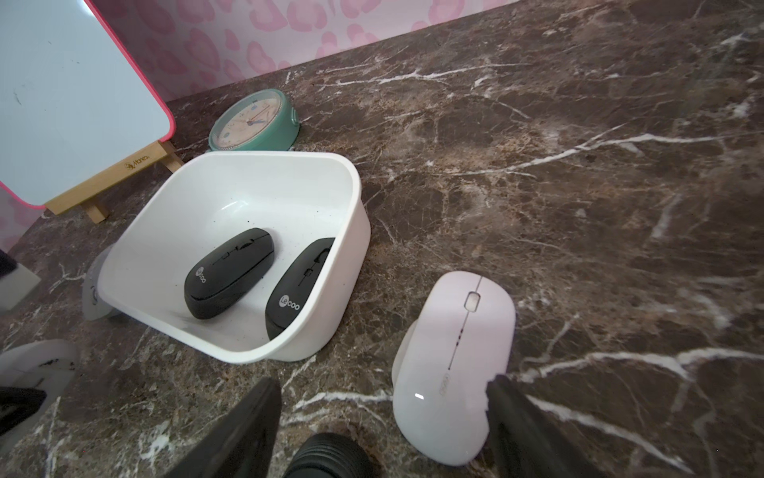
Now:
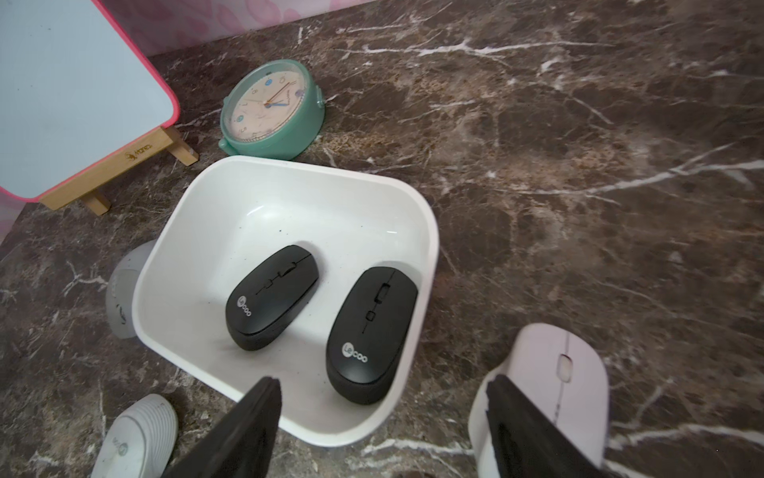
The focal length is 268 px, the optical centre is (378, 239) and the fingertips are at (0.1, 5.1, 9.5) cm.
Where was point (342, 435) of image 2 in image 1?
[254, 351]
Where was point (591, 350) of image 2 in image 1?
[504, 293]
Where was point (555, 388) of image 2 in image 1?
[461, 317]
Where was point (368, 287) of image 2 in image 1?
[311, 253]
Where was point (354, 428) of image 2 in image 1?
[266, 344]
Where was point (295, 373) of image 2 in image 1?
[241, 337]
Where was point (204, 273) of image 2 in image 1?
[175, 261]
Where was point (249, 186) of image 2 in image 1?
[221, 180]
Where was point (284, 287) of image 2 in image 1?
[239, 259]
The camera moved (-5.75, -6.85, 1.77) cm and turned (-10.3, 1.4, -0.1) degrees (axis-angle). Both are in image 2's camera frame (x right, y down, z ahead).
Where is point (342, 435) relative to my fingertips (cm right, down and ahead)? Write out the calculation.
Same point in image 1: (254, 351)
Lens distortion: small
Without the rotation = (254, 351) rotated by (10.3, -1.4, 0.1) degrees = (253, 299)
Shift in y = 299 − 435 = -136 px
Pixels from centre = 299 − 239 = 60 px
Depth = (focal length × move down − pixels from centre × move ahead) / shift = (268 × (-6.85) − 60 × 1.77) / (-136) = (-1835.8 − 106.2) / (-136) = -1942 / (-136) = 14.3 cm
Right of the camera ≈ -1.9 cm
Down from the camera ≈ 9.8 cm
Offset = (right, down, depth) − fingertips = (-1.9, 9.8, 14.3) − (0.1, 5.1, 9.5) = (-2.0, 4.7, 4.8) cm
Between the fingers? no
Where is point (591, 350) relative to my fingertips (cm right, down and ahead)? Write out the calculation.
Same point in image 1: (504, 293)
Lens distortion: small
Without the rotation = (504, 293) rotated by (10.3, -1.4, 0.1) degrees = (494, 244)
Shift in y = 244 − 350 = -106 px
Pixels from centre = 244 − 239 = 5 px
Depth = (focal length × move down − pixels from centre × move ahead) / shift = (268 × (-6.85) − 5 × 1.77) / (-106) = (-1835.8 − 8.85) / (-106) = -1844.65 / (-106) = 17.4 cm
Right of the camera ≈ 13.8 cm
Down from the camera ≈ 6.7 cm
Offset = (right, down, depth) − fingertips = (13.8, 6.7, 17.4) − (0.1, 5.1, 9.5) = (13.7, 1.6, 7.9) cm
Between the fingers? no
